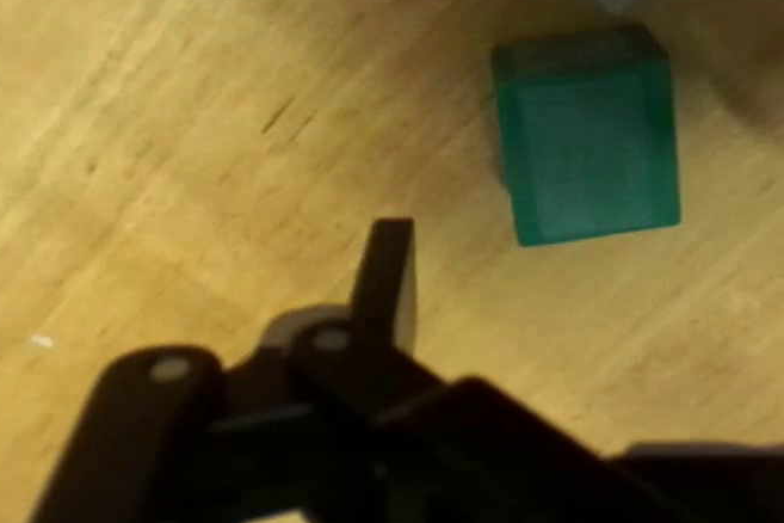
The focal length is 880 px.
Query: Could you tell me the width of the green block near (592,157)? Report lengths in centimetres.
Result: I'd put it at 3.7cm.
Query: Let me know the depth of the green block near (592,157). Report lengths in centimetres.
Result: Looks like 18.7cm.
